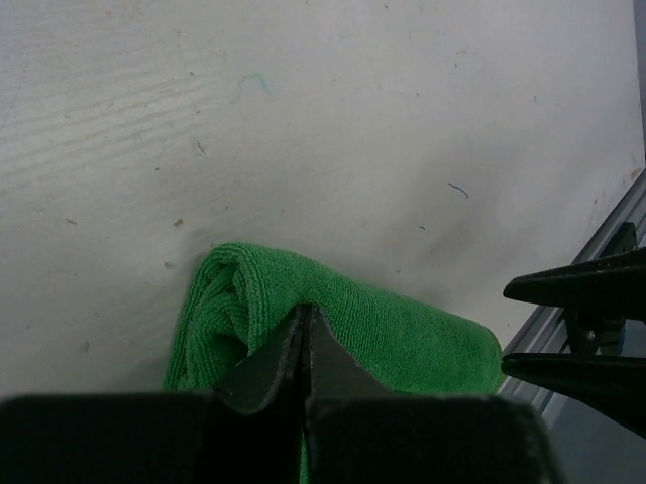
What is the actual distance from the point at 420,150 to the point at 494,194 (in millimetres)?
87

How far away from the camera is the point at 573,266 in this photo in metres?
0.138

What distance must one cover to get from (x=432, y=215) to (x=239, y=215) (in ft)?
0.414

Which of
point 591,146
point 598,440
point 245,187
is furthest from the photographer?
point 598,440

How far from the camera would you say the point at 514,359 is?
0.137 metres

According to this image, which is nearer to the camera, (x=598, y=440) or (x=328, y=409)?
(x=328, y=409)

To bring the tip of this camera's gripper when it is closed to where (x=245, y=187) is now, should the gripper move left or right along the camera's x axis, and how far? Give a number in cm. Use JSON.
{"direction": "left", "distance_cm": 2.6}

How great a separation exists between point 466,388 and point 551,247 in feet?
0.719

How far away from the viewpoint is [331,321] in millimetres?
145

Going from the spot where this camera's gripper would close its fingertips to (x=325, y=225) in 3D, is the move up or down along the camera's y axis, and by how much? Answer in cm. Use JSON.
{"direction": "up", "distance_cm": 3.4}

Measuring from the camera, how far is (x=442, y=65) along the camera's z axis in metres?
0.239

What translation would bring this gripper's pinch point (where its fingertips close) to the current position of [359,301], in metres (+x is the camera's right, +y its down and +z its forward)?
(0.020, -0.002, 0.006)

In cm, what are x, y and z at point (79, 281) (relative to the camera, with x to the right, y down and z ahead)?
(-7.9, 1.2, 12.4)

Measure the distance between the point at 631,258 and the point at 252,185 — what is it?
13.7 cm

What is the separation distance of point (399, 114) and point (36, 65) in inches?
6.34

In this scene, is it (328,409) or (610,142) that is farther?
(610,142)

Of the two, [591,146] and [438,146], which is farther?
[591,146]

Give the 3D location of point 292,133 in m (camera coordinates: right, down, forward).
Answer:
(-0.016, -0.049, 0.172)

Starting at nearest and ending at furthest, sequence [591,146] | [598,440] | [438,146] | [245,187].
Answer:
1. [245,187]
2. [438,146]
3. [591,146]
4. [598,440]

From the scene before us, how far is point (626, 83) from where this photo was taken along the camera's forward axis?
0.468 m

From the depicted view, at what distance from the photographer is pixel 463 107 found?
0.254m

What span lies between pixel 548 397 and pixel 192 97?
1.209 ft

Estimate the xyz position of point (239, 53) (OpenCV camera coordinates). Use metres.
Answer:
(-0.036, -0.076, 0.155)

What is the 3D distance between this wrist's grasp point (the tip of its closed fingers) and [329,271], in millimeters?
17

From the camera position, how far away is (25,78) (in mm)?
114

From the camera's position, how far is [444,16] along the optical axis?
23.9cm

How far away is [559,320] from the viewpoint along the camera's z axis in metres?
0.360
